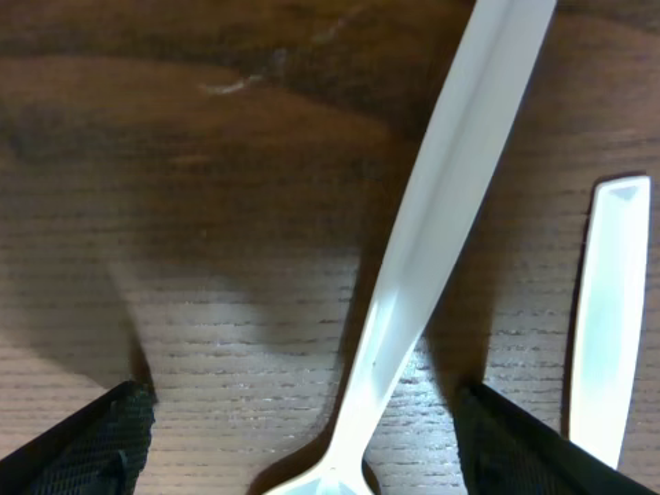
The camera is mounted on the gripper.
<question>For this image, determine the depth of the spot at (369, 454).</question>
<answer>~10.6 cm</answer>
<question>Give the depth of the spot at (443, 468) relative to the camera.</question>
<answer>~10.9 cm</answer>
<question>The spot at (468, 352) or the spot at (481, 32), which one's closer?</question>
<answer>the spot at (481, 32)</answer>
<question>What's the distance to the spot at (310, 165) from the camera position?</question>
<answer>~7.1 cm</answer>
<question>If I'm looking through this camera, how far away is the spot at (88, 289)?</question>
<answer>~8.1 cm</answer>
